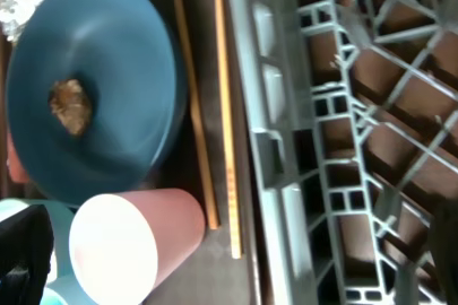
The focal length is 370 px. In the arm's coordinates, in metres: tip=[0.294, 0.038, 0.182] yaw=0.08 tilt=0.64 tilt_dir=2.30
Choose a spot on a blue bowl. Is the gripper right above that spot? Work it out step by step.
Blue bowl: at (96, 40)
Where the gripper would land: (349, 166)
Error right in the image ~ -0.245 m
Error up in the image ~ 0.113 m
Image right, in the arm's axes = (cos(yaw), sin(yaw)) = (cos(0.08), sin(0.08)) = (0.997, 0.080)
Image up, in the arm's axes = (-sin(yaw), cos(yaw)) = (-0.080, 0.997)
Move = error right * image right + error up * image up = -0.245 * (0.997, 0.080) + 0.113 * (-0.080, 0.997) = (-0.253, 0.093) m
New position = tip + move = (0.294, 0.038) + (-0.253, 0.093) = (0.041, 0.131) m
Length of the move = sqrt((-0.253)**2 + 0.093**2) = 0.270 m
Lined up (within 0.02 m)? 0.270 >= 0.02, so no
